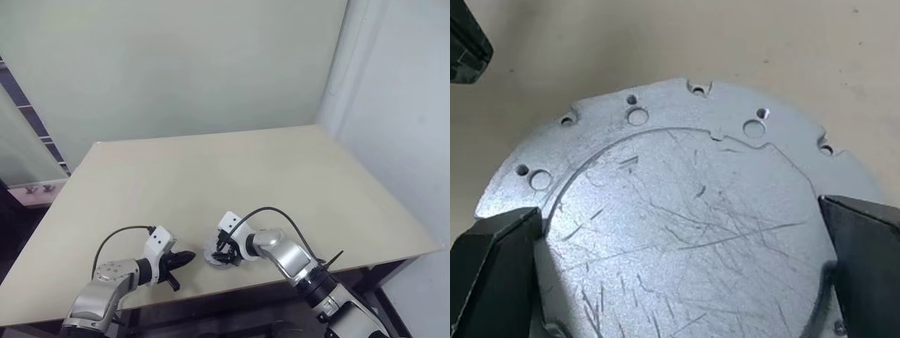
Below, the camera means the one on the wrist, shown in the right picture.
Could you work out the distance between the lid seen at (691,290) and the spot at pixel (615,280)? about 1.4 cm
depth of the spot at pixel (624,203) about 10.1 cm
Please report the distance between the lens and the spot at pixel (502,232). about 8.2 cm
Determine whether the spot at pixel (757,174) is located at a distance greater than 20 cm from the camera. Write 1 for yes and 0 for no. 0
